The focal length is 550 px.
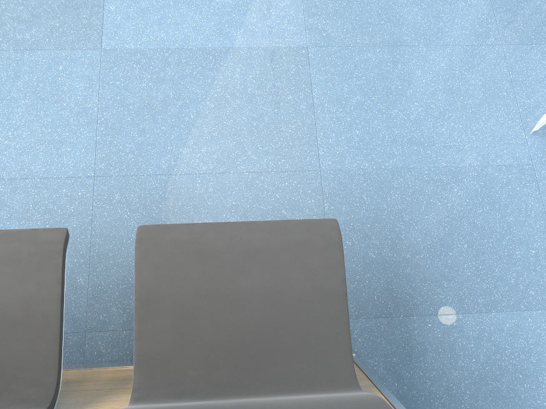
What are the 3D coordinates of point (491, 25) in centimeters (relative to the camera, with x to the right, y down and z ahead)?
(83, -68, 211)

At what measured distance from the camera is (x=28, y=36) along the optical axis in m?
1.93

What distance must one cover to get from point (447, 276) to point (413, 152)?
17.1 inches

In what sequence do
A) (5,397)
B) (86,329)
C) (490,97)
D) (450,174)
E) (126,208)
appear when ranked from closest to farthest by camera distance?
(5,397) → (86,329) → (126,208) → (450,174) → (490,97)

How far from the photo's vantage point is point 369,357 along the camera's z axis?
1.64 m

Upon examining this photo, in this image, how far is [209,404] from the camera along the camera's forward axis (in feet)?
3.41

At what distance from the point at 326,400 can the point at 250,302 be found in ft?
1.03

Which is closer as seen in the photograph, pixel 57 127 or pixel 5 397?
pixel 5 397

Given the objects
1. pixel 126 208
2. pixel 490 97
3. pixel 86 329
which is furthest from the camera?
pixel 490 97

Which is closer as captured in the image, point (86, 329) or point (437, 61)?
point (86, 329)

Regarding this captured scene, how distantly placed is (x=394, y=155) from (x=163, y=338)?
1033mm

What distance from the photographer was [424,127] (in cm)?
193

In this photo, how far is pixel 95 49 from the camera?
193cm

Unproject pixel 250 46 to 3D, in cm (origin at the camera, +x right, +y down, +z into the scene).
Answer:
(-8, -57, 199)

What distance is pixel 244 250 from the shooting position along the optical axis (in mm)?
1301

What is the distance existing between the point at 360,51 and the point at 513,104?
22.7 inches

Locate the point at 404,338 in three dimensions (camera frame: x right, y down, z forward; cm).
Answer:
(39, 40, 167)

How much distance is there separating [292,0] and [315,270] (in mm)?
1206

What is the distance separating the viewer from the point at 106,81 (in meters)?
1.89

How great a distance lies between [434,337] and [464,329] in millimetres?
101

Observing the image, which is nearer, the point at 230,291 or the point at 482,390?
the point at 230,291

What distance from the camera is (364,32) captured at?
205 cm

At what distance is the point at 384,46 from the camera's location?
2.04 metres
